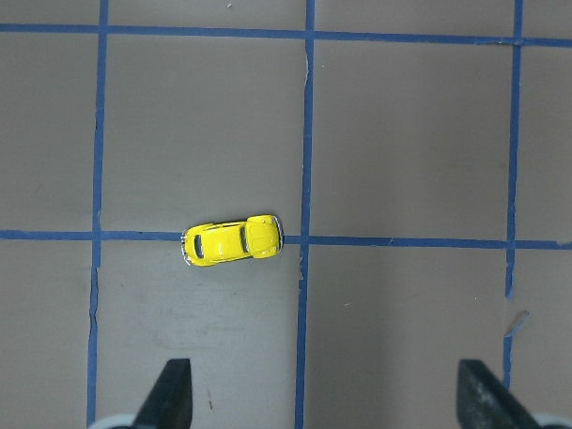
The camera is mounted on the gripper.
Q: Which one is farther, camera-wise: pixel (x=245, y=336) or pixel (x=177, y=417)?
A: pixel (x=245, y=336)
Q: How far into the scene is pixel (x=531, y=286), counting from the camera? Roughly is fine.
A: approximately 0.51 meters
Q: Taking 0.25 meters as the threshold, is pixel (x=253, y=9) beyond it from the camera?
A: yes
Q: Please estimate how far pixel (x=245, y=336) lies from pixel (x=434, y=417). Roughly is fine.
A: approximately 0.24 meters
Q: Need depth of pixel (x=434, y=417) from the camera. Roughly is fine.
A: approximately 0.51 meters
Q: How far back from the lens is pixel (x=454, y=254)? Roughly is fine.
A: approximately 0.51 meters
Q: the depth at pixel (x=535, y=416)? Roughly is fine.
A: approximately 0.51 meters
